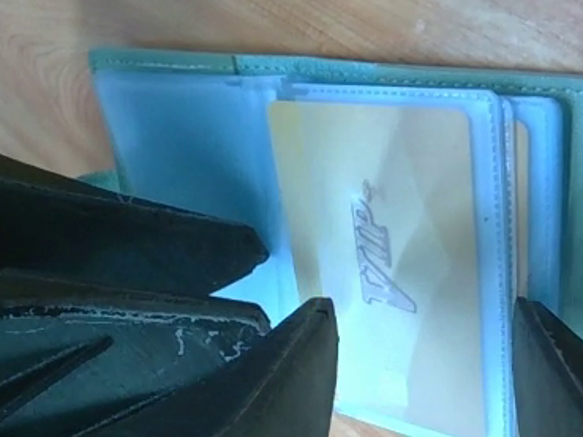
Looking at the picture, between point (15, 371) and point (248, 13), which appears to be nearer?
point (15, 371)

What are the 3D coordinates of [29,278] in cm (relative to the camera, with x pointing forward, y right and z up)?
(15.2, -5.3, -1.3)

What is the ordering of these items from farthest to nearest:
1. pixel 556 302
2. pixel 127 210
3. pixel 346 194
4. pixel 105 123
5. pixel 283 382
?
pixel 105 123 → pixel 127 210 → pixel 346 194 → pixel 556 302 → pixel 283 382

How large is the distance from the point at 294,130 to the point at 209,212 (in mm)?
50

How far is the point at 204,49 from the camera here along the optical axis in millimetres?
194

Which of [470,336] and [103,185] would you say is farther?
[103,185]

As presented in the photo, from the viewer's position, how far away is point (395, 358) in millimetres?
171

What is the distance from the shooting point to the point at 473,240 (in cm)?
14.4

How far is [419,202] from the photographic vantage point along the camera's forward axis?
0.149 m

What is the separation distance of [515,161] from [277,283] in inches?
3.31

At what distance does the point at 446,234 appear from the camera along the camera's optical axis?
0.147 metres

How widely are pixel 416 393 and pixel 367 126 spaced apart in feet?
0.231

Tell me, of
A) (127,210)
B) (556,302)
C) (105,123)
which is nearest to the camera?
(556,302)

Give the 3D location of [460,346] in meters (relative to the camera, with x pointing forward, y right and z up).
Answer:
(0.157, 0.040, -0.031)

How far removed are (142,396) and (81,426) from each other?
0.048 ft

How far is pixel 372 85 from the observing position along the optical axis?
0.514 ft

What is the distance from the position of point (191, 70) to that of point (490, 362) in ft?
0.364

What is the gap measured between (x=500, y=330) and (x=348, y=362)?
48mm

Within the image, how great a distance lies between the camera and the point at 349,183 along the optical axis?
0.159 meters

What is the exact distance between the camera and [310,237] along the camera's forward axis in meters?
0.174

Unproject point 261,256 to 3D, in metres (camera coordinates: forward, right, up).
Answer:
(0.194, -0.007, -0.011)

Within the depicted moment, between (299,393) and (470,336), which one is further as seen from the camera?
(470,336)

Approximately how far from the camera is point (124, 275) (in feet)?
0.625
